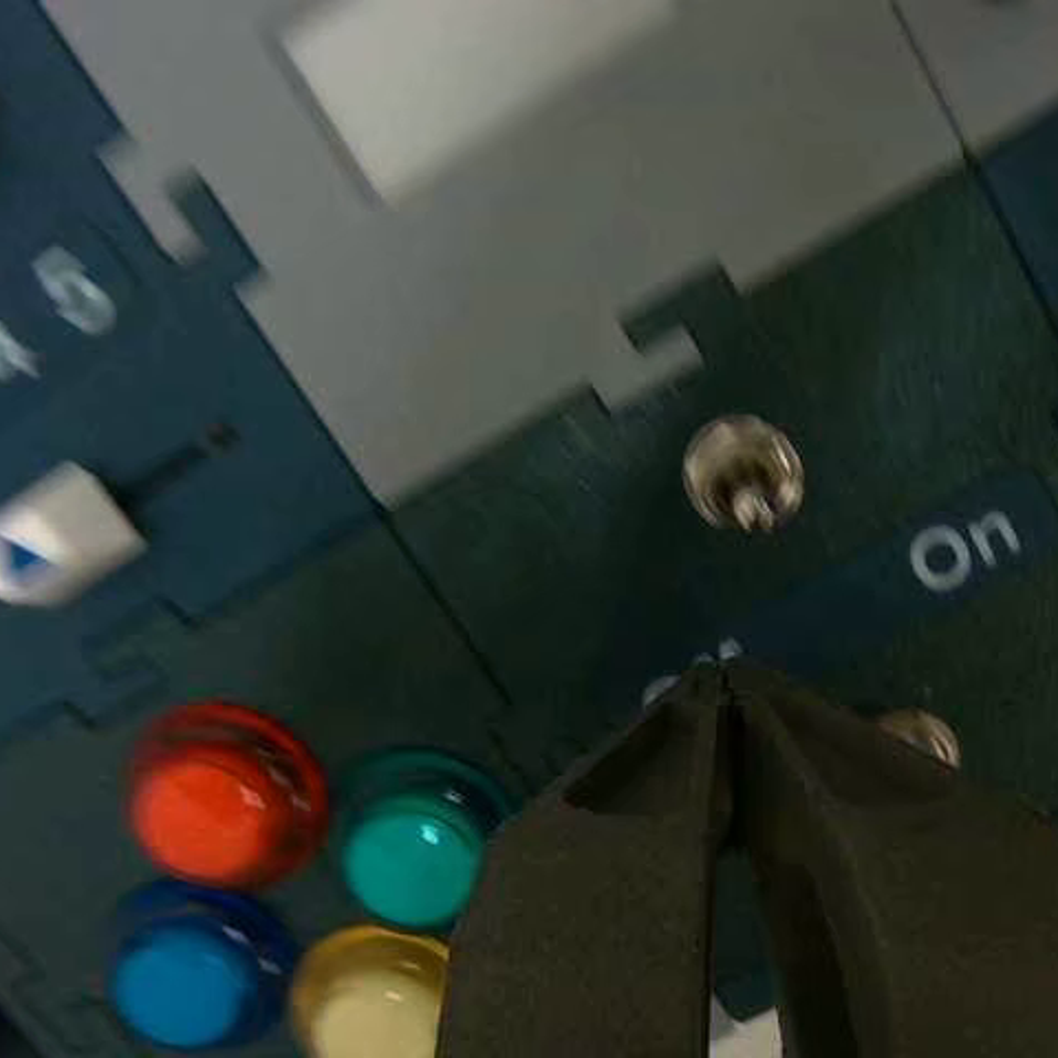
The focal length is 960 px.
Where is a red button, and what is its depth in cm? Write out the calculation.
Pixel: (225, 772)
Opposite edges: (131, 794), (325, 794)
Apparent size = 325 − 131 = 194 px
Actual size ≈ 2.9 cm
Distance = focal length × actual size ÷ apparent size = 960 × 2.9 ÷ 194 = 14.4 cm
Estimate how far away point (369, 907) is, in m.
0.151
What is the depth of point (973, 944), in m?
0.070
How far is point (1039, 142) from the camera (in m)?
0.131
